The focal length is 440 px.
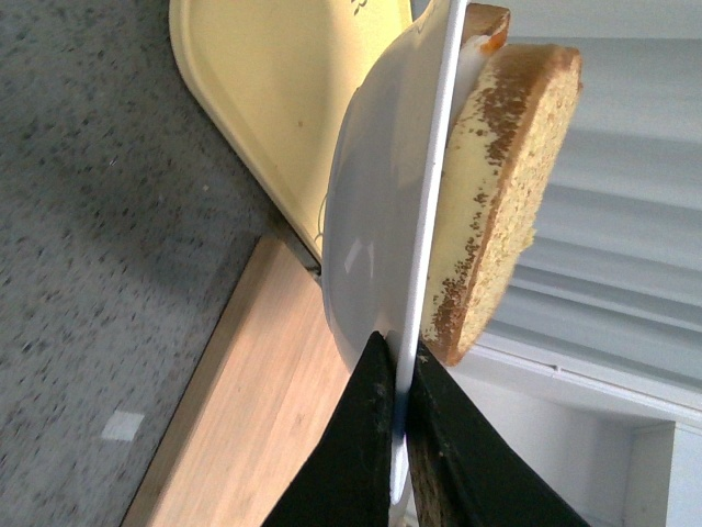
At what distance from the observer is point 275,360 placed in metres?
0.261

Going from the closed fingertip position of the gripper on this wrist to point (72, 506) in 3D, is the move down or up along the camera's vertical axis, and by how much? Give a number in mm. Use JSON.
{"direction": "down", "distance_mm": 73}

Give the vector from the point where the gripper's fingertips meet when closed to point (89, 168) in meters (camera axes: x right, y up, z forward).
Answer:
(-0.095, 0.051, 0.039)

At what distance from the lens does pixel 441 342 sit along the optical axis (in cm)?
12.4

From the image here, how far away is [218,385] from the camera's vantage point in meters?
0.215

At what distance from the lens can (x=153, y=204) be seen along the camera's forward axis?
6.60 inches

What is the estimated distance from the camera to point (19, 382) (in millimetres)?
137

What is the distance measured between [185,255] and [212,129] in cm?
5.5

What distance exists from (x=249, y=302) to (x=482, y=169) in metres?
0.150

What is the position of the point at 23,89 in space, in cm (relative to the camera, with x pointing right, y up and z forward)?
(-8.9, 4.9, 11.8)

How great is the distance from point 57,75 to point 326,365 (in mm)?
256

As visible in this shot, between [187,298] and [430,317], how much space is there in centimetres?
12.2

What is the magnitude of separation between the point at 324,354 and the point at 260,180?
16.0 cm

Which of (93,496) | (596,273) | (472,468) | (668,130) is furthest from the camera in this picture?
(596,273)

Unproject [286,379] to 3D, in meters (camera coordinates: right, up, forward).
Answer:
(-0.041, -0.070, 0.279)

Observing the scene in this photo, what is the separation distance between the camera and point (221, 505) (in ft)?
0.785

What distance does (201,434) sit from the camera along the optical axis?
0.210 m

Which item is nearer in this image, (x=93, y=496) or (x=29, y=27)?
(x=29, y=27)

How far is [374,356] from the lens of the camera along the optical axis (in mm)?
87

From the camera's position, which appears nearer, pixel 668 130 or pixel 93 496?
pixel 93 496

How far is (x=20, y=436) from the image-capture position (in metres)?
0.142

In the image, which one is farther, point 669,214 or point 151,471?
point 669,214

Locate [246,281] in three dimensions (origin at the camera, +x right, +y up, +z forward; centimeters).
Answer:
(-5.5, -0.6, 23.0)

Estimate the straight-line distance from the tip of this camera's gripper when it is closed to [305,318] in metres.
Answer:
0.189

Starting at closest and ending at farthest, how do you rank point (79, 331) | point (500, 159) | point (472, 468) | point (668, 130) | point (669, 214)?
1. point (472, 468)
2. point (500, 159)
3. point (79, 331)
4. point (668, 130)
5. point (669, 214)

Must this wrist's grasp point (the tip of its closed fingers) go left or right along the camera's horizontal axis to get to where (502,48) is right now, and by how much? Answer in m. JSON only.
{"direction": "right", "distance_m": 0.033}

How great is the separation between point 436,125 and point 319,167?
0.640 feet
